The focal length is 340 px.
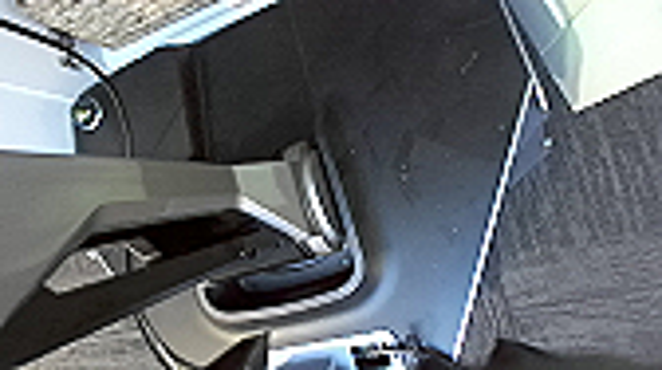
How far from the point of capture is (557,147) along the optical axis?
59.2 centimetres

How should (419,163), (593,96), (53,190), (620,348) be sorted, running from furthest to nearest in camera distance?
(620,348), (593,96), (419,163), (53,190)

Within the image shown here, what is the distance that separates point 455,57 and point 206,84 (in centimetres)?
36.0

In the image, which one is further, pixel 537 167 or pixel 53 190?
pixel 537 167

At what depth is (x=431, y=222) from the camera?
1.214 ft

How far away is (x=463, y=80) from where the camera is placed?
373 millimetres

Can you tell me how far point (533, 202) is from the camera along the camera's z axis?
609 millimetres

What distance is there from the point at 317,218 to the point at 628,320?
0.600 metres

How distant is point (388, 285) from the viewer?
378 mm

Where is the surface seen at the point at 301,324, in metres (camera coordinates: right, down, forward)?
(-0.023, 0.161, 0.405)

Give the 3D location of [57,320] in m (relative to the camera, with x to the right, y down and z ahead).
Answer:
(-0.102, 0.052, 0.132)

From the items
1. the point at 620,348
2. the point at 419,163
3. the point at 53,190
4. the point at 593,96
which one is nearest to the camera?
the point at 53,190

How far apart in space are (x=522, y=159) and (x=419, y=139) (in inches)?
4.71

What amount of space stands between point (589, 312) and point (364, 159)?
513 mm

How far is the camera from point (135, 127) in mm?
521

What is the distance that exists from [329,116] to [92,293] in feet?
1.056

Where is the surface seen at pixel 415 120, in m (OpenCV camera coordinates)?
(0.106, -0.076, 0.386)

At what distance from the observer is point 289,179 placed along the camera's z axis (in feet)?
1.033

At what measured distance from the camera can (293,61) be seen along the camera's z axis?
48.1 centimetres

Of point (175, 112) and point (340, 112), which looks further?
point (175, 112)

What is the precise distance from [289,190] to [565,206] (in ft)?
1.756

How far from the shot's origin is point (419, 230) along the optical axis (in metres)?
0.373
